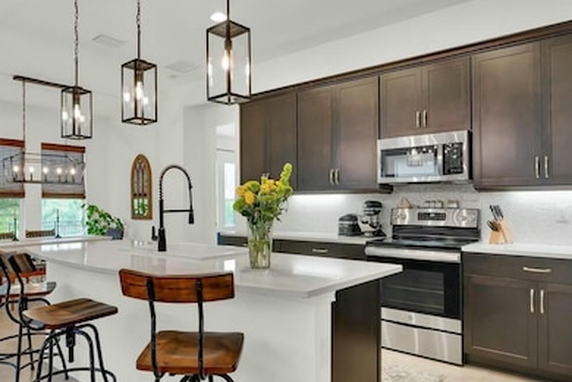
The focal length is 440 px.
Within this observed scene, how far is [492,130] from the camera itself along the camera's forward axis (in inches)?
151

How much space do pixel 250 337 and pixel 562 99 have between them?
2951mm

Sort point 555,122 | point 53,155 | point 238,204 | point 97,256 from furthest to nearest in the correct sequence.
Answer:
point 53,155
point 555,122
point 97,256
point 238,204

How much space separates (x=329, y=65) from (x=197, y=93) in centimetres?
210

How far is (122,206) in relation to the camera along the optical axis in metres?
7.96

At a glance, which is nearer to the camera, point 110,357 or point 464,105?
point 110,357

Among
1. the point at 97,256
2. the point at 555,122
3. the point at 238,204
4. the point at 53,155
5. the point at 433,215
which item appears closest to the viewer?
the point at 238,204

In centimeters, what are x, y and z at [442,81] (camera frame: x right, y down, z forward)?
(133, -95, 408)

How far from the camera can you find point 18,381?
272 cm

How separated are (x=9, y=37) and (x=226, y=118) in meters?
2.94

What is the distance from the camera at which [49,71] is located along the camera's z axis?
218 inches

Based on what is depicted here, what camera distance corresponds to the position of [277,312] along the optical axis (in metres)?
2.04

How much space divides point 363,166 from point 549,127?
1561 millimetres

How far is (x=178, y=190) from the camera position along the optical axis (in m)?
6.45

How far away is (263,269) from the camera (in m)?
2.31

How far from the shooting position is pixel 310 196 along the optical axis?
5293 millimetres

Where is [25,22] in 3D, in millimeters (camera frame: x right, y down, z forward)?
(-2532, -1632, 4041)

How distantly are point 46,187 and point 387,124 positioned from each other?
6.09 m

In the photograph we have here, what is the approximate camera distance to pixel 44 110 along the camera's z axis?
7428 mm

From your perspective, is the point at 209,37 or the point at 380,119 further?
the point at 380,119

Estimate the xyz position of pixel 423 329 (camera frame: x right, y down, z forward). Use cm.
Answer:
(111, 115, 386)

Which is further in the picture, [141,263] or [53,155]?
[53,155]

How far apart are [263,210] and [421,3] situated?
9.20 ft
